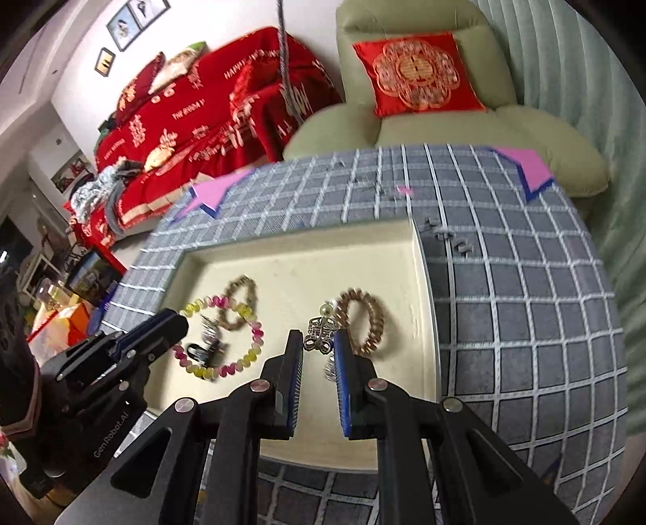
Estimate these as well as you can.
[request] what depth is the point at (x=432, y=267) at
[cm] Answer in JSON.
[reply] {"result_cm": 21.7}
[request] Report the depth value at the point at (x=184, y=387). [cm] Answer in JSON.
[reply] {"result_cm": 21.9}
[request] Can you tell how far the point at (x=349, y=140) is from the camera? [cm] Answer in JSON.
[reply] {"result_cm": 56.8}
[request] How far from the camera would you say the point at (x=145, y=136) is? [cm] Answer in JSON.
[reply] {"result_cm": 139.8}
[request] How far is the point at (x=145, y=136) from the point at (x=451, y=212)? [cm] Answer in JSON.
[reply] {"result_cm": 217.1}
